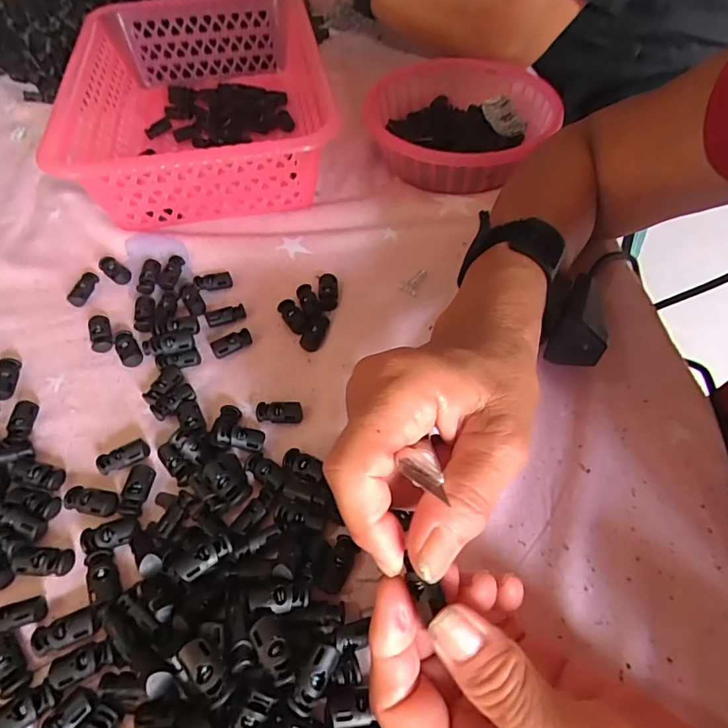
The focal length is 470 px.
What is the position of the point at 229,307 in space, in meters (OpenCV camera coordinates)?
(-0.097, -0.040, 0.338)

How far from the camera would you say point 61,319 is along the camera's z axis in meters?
0.345

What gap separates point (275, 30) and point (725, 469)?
56.7 cm

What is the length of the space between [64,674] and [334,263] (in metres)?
0.288

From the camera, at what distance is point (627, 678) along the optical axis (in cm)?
20.9

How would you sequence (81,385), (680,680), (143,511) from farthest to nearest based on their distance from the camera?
(81,385)
(143,511)
(680,680)

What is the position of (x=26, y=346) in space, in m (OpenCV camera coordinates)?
(-0.236, -0.012, 0.329)

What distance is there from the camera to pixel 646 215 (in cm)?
32.0

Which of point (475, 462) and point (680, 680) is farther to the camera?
point (680, 680)

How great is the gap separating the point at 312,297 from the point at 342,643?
0.219m

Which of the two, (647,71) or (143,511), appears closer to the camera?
(143,511)

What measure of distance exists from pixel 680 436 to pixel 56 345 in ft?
1.360

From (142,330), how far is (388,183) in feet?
0.813

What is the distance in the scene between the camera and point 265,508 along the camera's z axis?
254 mm

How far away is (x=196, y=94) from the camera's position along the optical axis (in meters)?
0.501

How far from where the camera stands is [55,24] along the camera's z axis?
1.749ft

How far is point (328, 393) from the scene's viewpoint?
30.2 centimetres

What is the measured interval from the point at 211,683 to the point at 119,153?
43.3cm

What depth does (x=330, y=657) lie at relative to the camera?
7.94 inches

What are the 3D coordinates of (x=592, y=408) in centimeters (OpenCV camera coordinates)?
(14.3, 2.8, 29.0)

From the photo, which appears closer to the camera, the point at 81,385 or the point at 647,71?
the point at 81,385

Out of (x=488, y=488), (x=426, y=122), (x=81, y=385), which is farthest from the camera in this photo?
(x=426, y=122)

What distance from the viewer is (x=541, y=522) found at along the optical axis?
0.837 feet
